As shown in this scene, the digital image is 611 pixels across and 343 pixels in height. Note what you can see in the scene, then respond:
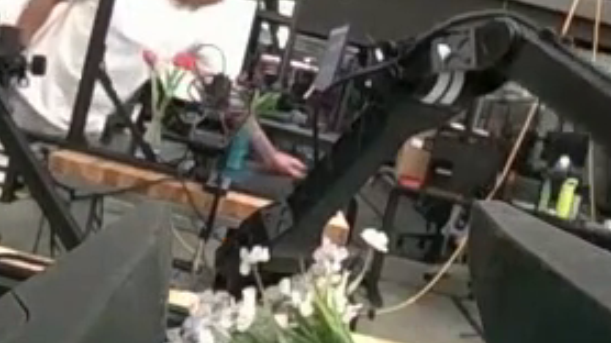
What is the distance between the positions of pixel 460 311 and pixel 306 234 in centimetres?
395.1

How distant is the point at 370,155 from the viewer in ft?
2.192

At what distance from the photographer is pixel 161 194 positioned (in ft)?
6.009

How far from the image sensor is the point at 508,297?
9.8 centimetres

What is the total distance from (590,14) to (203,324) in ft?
16.323

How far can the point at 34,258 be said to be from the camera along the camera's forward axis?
0.873 meters

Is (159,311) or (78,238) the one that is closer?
(159,311)

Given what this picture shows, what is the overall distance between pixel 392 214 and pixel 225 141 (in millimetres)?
3089

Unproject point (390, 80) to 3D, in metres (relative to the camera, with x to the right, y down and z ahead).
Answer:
(0.072, -0.079, 0.620)

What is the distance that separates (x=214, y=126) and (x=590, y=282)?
5.705 feet

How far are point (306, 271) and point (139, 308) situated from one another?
2.283 feet

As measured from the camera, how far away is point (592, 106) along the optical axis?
19.87 inches

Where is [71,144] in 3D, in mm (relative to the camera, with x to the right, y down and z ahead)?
(-667, -79, 2013)

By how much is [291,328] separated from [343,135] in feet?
0.645

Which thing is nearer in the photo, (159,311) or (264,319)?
(159,311)

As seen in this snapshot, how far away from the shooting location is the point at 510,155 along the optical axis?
4.453 metres

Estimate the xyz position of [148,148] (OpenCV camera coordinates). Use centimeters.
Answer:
(-46.2, -6.9, 208.7)

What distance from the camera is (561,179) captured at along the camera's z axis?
4626 mm

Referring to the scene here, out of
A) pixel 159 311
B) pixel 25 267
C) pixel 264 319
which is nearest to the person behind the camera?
pixel 159 311

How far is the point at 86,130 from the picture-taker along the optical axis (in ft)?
6.756

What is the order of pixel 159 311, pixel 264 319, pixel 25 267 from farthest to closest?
1. pixel 25 267
2. pixel 264 319
3. pixel 159 311

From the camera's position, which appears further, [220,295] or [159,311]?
[220,295]

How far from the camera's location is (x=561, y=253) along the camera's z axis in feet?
0.293
